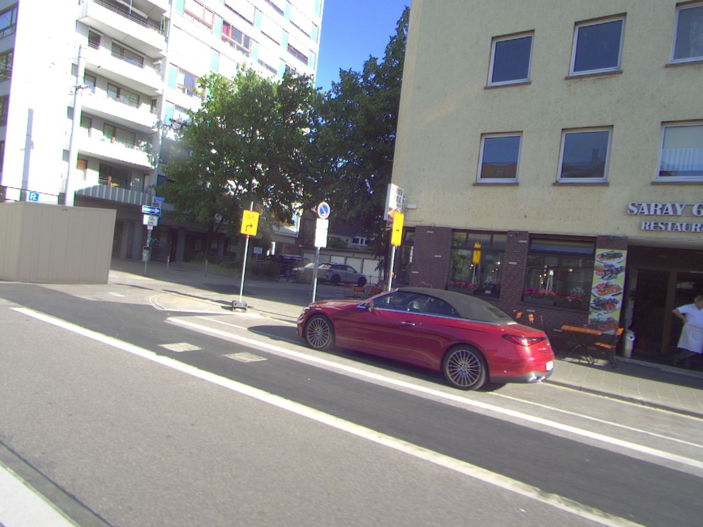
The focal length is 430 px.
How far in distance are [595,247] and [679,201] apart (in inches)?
83.5

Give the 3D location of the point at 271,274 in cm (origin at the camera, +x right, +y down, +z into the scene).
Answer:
(-499, 67, 2733)

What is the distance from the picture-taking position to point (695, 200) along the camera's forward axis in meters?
9.74

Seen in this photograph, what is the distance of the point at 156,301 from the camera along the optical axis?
479 inches

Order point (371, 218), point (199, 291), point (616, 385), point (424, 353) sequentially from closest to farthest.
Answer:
point (424, 353)
point (616, 385)
point (199, 291)
point (371, 218)

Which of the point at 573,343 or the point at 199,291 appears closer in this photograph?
the point at 573,343

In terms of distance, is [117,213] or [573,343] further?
[117,213]

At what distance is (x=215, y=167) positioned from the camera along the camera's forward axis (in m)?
26.8

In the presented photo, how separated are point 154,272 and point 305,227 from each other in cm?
3963

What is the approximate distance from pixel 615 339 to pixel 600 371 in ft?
5.05

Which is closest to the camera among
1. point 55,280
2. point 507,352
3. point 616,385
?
point 507,352

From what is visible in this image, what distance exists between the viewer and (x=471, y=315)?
6884 millimetres

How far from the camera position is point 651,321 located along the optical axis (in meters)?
13.4

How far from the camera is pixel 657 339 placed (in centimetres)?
1341

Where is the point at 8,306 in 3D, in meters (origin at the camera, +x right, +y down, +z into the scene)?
(-6.76, 0.83, 8.67)

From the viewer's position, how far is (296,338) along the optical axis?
30.4ft

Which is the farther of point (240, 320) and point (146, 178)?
point (146, 178)

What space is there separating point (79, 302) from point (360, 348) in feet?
23.1

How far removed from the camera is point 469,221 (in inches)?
496

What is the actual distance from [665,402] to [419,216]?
7.93 m

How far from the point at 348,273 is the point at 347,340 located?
23.8m

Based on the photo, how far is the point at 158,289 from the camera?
607 inches

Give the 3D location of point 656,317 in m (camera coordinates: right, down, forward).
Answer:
(9.63, 1.63, 13.45)
